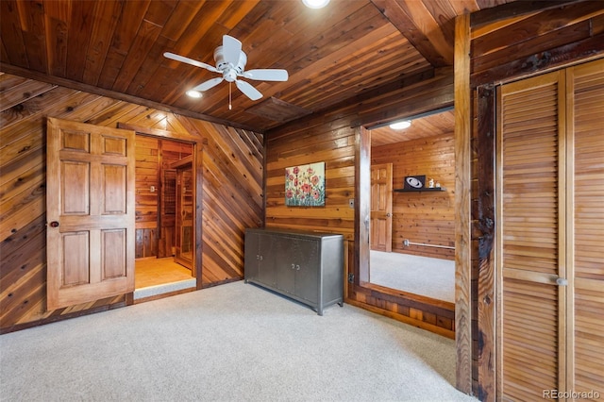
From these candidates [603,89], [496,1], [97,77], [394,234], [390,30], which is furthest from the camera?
[394,234]

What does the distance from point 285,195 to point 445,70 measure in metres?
2.74

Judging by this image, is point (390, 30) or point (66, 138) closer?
point (390, 30)

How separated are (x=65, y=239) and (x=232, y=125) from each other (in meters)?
2.66

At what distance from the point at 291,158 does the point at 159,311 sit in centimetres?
280

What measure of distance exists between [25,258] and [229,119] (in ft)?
9.74

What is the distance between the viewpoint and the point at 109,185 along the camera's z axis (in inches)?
122

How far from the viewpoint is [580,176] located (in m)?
1.45

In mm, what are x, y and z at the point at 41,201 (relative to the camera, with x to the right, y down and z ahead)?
(-2806, 5, 2771)

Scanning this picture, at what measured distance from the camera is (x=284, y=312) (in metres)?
3.07

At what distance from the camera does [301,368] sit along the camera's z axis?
6.66ft

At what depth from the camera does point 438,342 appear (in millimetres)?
2430

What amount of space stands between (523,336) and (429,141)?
5.08 metres

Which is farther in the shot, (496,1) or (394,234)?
(394,234)

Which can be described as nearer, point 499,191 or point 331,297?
point 499,191

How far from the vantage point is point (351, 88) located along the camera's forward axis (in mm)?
3080

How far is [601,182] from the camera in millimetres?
1395

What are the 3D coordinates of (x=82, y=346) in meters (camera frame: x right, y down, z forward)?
(-1.98, 1.31, 2.32)

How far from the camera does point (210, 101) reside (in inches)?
135

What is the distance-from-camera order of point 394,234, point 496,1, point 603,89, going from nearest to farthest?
point 603,89 → point 496,1 → point 394,234

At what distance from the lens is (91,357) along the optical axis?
7.10ft

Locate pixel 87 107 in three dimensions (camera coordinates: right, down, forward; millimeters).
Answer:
(-2530, -1107, 3037)

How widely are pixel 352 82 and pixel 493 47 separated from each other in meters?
1.45
